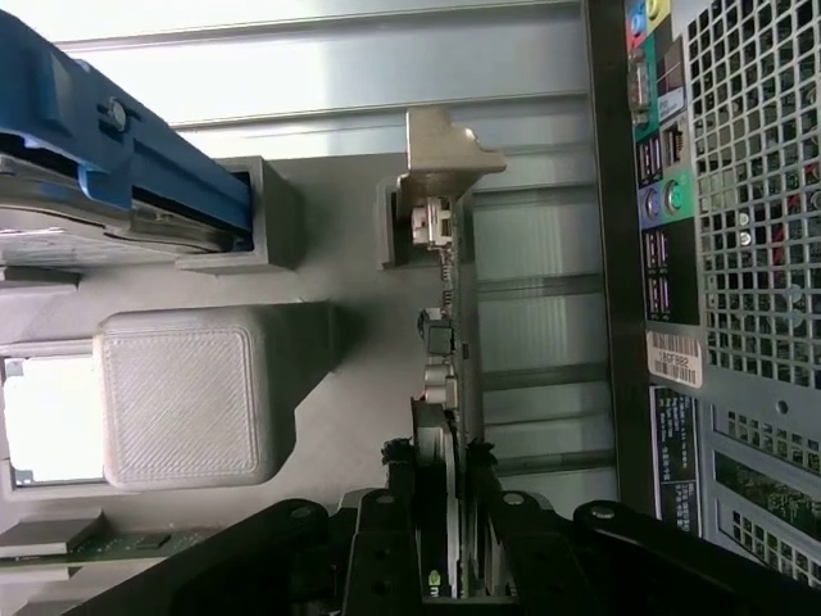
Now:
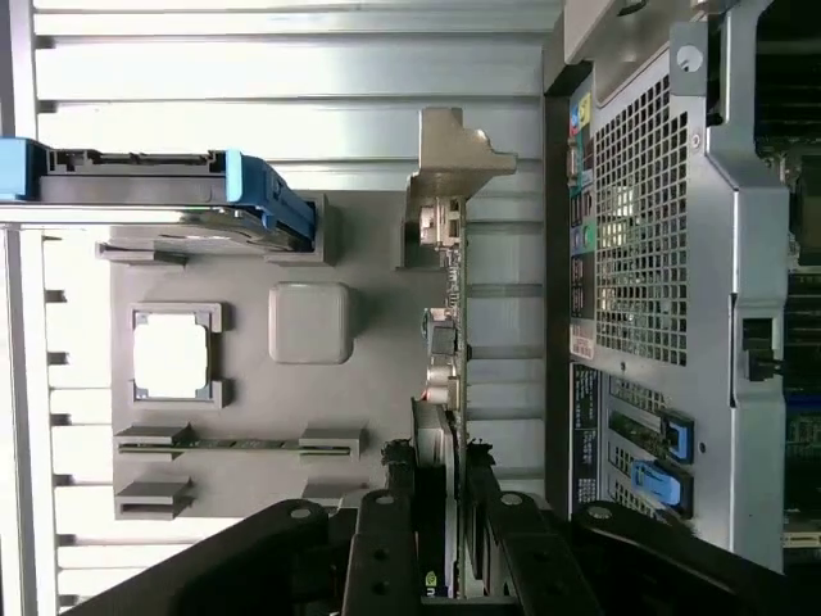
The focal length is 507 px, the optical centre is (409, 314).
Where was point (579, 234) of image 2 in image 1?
[656, 195]
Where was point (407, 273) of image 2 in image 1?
[400, 271]
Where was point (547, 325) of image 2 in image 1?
[612, 333]
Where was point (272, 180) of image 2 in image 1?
[93, 92]
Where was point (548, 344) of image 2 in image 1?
[613, 360]
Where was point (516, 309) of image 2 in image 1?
[561, 313]
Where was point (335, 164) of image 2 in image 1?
[286, 122]
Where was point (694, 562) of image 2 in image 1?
on the gripper
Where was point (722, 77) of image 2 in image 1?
out of view
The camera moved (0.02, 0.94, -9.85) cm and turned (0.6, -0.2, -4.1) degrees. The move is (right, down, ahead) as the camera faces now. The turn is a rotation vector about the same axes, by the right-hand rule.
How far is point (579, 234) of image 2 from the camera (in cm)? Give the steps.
Same point in image 1: (656, 195)
Lens distortion: small
With the camera's turn undone = (656, 195) rotated by (-0.6, 0.2, 4.1) degrees = (665, 218)
Disparity in x = 665 − 579 = 86 px
Pixels from centre = 665 − 409 = 256 px
Depth = (focal length × move right − pixels from centre × move ahead) / disparity = (507 × 0.02 − 256 × (-9.85)) / 86 = (10.14 − (-2521.6)) / 86 = 2531.74 / 86 = 29.4 cm
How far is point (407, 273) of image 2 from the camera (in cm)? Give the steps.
Same point in image 1: (400, 271)
Lens distortion: small
With the camera's turn undone = (400, 271) rotated by (-0.6, 0.2, 4.1) degrees = (405, 276)
Disparity in y = 276 − 273 = 3 px, too small to triangulate
Depth by eye ≈ 31.5 cm
